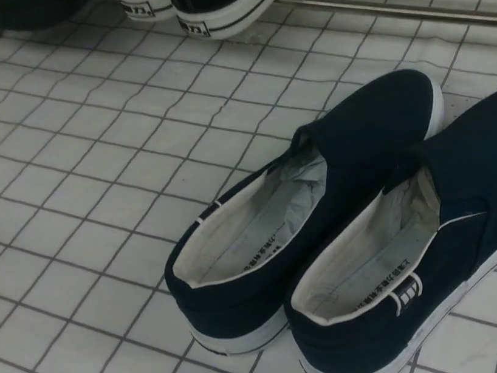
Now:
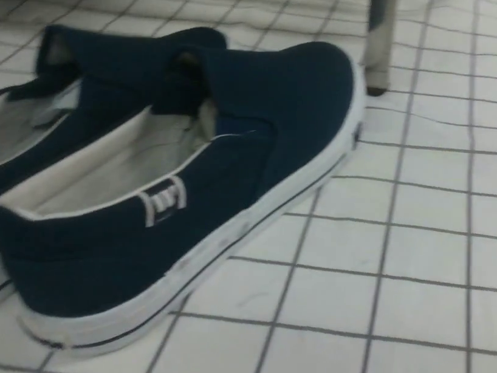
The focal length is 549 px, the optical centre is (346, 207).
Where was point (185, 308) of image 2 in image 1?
[418, 360]
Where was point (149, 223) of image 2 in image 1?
[398, 314]
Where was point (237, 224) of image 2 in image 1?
[458, 293]
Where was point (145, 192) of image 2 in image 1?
[394, 291]
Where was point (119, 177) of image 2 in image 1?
[360, 243]
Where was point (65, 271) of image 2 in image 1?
[341, 355]
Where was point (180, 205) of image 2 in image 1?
[419, 294]
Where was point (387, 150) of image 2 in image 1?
out of view
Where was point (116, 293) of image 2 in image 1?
[373, 365]
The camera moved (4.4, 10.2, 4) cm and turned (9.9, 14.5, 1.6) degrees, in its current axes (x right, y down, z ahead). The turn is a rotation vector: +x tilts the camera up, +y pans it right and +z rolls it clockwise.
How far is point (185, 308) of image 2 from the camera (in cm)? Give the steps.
In image 1: (418, 360)
Lens distortion: small
Corrected for the turn = (418, 360) rotated by (-9.9, -14.5, -1.6) degrees = (284, 468)
Shift in y = 468 - 308 = 160 px
Pixels from centre = 468 - 207 = 261 px
Depth = (focal length * move down - pixels from centre * move ahead) / shift = (549 * 10.2 - 261 * 4) / 160 = (5599.8 - 1044) / 160 = 4555.8 / 160 = 28.5 cm
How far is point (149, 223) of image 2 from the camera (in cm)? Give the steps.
In image 1: (398, 314)
Lens distortion: small
Corrected for the turn = (398, 314) rotated by (-9.9, -14.5, -1.6) degrees = (261, 419)
Shift in y = 419 - 223 = 196 px
Pixels from centre = 419 - 207 = 212 px
Depth = (focal length * move down - pixels from centre * move ahead) / shift = (549 * 10.2 - 212 * 4) / 196 = (5599.8 - 848) / 196 = 4751.8 / 196 = 24.2 cm
